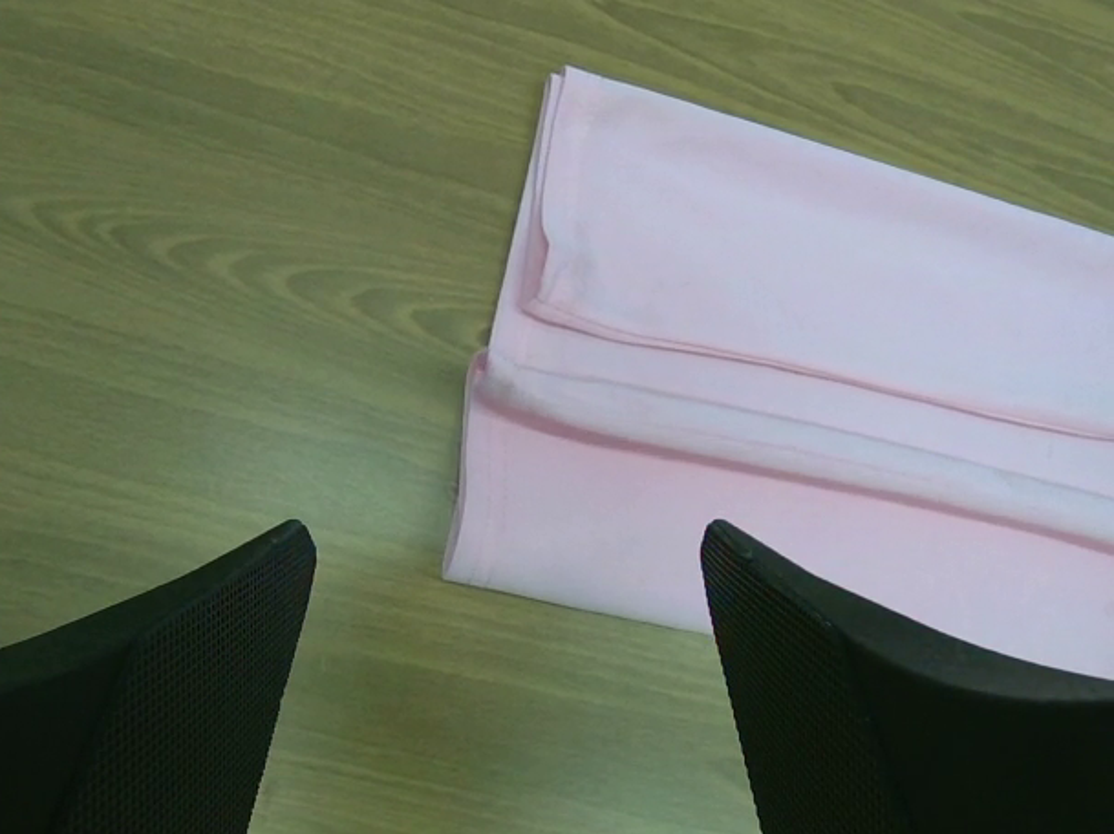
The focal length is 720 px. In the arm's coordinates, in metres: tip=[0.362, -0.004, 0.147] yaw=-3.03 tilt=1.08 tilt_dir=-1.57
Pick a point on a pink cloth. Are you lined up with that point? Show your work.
Pink cloth: at (835, 352)
Where the gripper would land if lowered vertically: (450, 559)
Gap right in the picture ≈ 0.169 m
Gap up in the picture ≈ 0.091 m
Picture right, in the arm's axes = (cos(yaw), sin(yaw)) = (cos(-3.03), sin(-3.03)) = (-0.994, -0.111)
Picture up, in the arm's axes = (-sin(yaw), cos(yaw)) = (0.111, -0.994)
Move = gap right × picture right + gap up × picture up = 0.169 × (-0.994, -0.111) + 0.091 × (0.111, -0.994) = (-0.158, -0.109) m
New position = tip + move = (0.362, -0.004) + (-0.158, -0.109) = (0.204, -0.113) m
Length of the move = √((-0.158)² + (-0.109)²) = 0.192 m
Lined up (within 0.02 m)? 0.192 ≥ 0.02, so no
